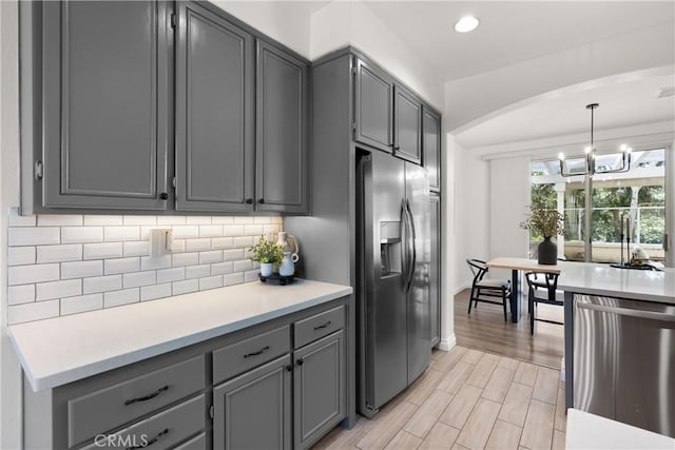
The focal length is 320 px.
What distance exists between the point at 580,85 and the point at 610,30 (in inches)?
16.0

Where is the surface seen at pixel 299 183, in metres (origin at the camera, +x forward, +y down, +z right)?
(2.20, -0.29, -0.27)

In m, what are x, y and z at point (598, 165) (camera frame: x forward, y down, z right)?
(5.45, -1.02, 4.50)

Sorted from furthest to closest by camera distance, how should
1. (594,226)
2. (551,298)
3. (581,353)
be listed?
(594,226)
(551,298)
(581,353)

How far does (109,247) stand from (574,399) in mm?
3013

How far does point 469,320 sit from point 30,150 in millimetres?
4723

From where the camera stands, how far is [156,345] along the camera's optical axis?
113cm

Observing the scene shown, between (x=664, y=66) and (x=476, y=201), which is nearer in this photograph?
(x=664, y=66)

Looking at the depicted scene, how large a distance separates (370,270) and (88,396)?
1530 millimetres

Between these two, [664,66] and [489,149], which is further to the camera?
[489,149]

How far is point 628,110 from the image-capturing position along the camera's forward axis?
419 centimetres

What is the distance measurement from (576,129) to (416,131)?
12.5ft

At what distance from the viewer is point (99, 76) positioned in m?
1.31

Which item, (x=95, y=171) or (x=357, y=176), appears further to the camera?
(x=357, y=176)

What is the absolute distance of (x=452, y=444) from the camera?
1.97m

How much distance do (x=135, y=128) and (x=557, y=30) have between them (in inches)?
119

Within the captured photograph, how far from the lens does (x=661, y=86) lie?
11.4 ft

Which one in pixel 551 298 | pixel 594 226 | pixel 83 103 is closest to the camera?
pixel 83 103

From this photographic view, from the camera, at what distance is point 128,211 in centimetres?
144

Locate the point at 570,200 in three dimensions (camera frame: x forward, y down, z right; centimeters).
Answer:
(557, -43, 410)

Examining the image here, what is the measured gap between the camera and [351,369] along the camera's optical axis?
6.80ft

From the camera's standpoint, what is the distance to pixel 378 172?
2.15m

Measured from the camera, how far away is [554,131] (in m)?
5.16
